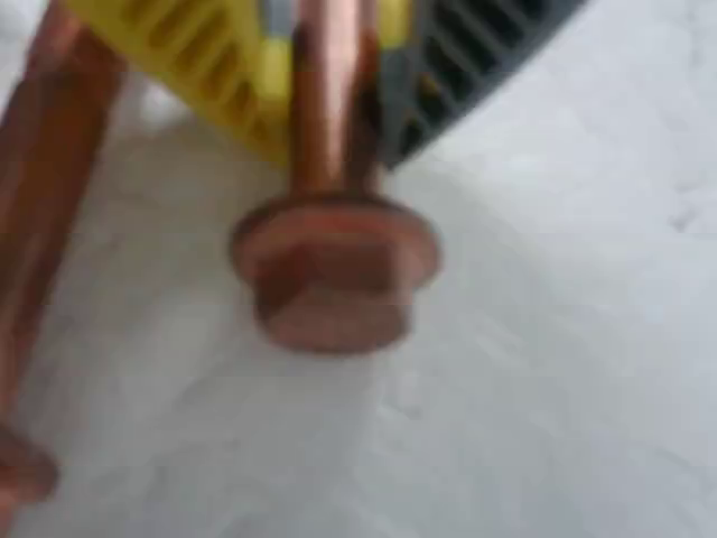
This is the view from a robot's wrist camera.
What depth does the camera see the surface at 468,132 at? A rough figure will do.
10 centimeters

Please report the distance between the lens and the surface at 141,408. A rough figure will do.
10 centimeters

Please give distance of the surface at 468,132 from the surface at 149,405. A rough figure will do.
8 centimeters

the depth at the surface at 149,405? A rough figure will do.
10 centimeters

